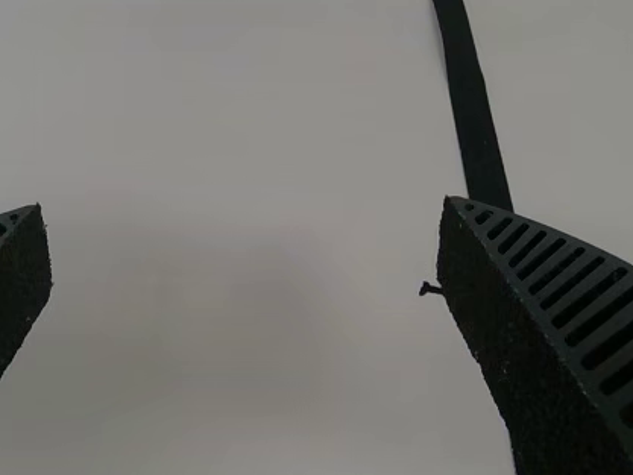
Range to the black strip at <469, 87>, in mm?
403
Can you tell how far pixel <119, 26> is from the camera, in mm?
429
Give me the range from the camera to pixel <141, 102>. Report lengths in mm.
384
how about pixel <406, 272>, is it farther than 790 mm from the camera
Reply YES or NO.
NO
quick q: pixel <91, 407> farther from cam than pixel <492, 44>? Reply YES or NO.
NO
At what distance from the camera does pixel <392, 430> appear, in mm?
270
